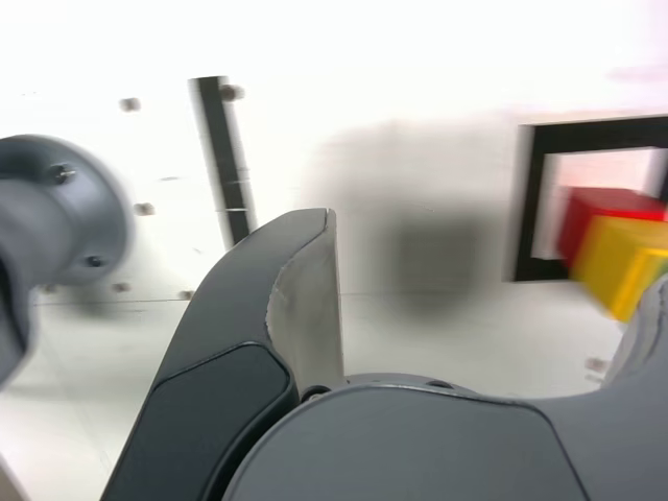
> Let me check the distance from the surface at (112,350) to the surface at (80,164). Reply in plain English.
They're about 15.8 centimeters apart.
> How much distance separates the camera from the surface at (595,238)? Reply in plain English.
Close to 21.9 centimeters.
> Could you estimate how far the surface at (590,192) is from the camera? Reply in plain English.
I'd say 24.1 centimeters.
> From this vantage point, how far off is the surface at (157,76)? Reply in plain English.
The camera is 23.4 centimeters from the surface at (157,76).
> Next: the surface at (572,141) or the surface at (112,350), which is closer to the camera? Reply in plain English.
Going with the surface at (572,141).
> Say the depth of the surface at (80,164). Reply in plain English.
The camera is 25.0 centimeters from the surface at (80,164).
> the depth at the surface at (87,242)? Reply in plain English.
It's roughly 26.3 centimeters from the lens.
